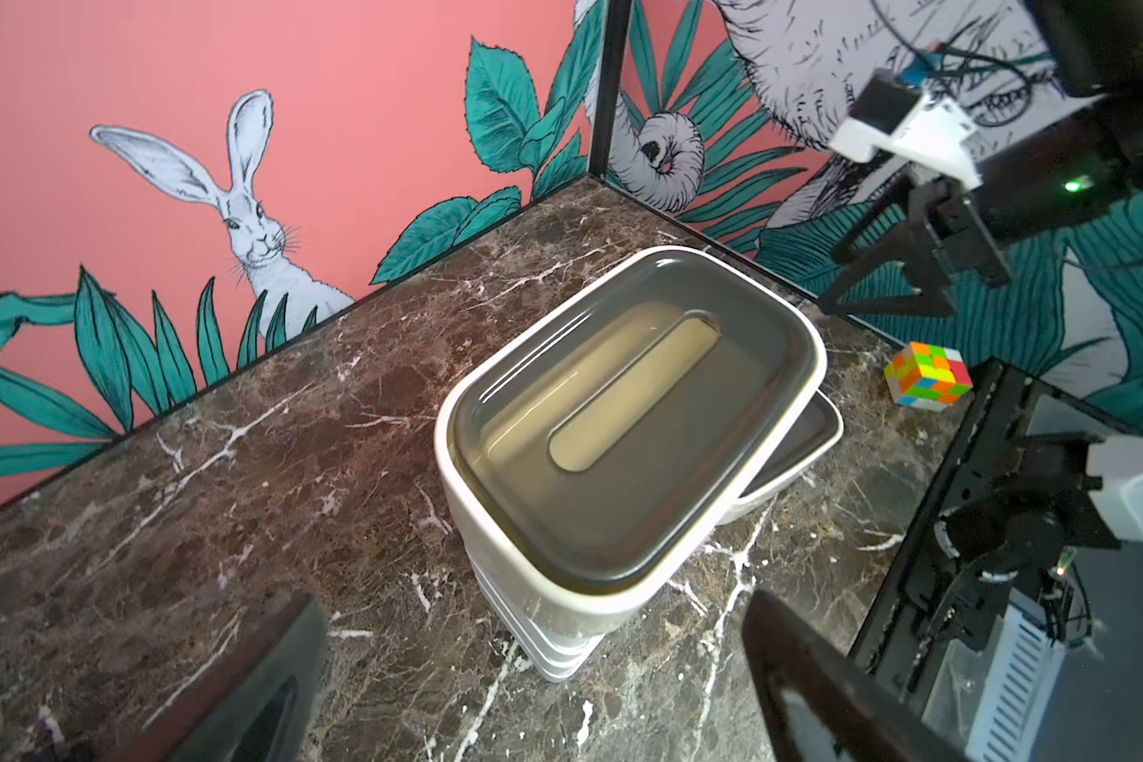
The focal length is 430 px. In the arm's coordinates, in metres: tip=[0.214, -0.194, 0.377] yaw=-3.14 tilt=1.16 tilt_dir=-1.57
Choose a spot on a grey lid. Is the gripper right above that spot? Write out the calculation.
Grey lid: pixel (644, 394)
Spot straight below the gripper: (530, 718)
Gap right in the picture ~ 0.054 m
Gap up in the picture ~ 0.102 m
Picture right, in the arm's axes = (cos(yaw), sin(yaw)) = (cos(-3.14), sin(-3.14)) = (-1.000, -0.002)
Picture up, in the arm's axes = (-sin(yaw), cos(yaw)) = (0.002, -1.000)
Move = gap right * picture right + gap up * picture up = 0.054 * (-1.000, -0.002) + 0.102 * (0.002, -1.000) = (-0.054, -0.102) m
Goal = tip + move = (0.214, -0.194) + (-0.054, -0.102) = (0.160, -0.296) m
Length of the move = sqrt((-0.054)**2 + (-0.102)**2) = 0.115 m
Lined up (within 0.02 m)? 0.115 >= 0.02, so no
